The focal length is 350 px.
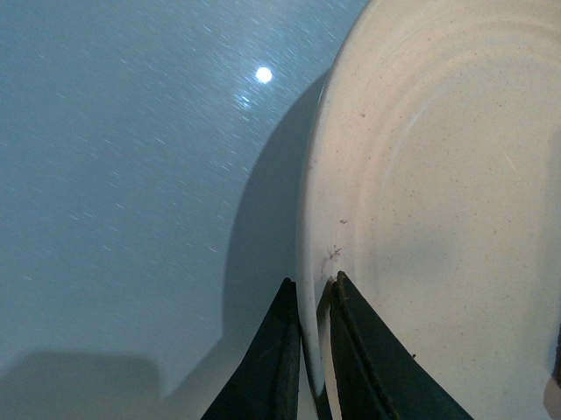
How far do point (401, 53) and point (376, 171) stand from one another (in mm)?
39

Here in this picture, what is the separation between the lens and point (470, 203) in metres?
0.12

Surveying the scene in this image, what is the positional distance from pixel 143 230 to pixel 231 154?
0.04 metres

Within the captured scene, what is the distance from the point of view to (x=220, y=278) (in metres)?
0.11

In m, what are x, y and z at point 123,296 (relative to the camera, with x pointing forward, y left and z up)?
(0.103, 0.046, -0.024)

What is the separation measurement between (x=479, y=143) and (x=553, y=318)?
76mm

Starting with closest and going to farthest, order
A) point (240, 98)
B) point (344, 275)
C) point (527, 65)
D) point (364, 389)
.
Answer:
point (364, 389)
point (344, 275)
point (240, 98)
point (527, 65)

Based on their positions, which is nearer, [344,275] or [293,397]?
[293,397]

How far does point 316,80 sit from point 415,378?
10.1 cm

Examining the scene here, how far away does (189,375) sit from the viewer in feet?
0.35

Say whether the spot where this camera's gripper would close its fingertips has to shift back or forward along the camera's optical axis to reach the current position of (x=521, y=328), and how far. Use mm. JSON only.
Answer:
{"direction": "forward", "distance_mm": 28}

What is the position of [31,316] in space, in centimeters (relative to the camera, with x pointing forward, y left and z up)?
(9.6, 6.9, -2.8)

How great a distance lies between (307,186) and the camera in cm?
8.0

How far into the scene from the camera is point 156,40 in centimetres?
10.9

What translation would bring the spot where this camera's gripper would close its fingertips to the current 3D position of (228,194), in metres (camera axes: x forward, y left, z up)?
(0.012, 0.026, 0.028)

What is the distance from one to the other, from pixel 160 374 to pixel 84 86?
0.292 feet

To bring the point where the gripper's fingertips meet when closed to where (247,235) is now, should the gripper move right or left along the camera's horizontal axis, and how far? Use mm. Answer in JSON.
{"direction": "left", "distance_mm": 19}

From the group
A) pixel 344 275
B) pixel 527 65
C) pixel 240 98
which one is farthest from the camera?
pixel 527 65

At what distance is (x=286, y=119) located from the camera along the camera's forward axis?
0.12 metres

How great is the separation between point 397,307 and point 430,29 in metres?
0.09

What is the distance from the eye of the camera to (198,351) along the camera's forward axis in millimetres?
107

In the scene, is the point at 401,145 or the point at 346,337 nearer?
the point at 346,337

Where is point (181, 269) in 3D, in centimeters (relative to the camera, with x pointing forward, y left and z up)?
(10.7, 3.0, -1.7)

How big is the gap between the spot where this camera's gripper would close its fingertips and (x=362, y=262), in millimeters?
18

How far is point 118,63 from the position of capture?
0.10 metres

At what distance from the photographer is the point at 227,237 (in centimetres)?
11.2

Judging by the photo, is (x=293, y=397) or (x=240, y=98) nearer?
(x=293, y=397)
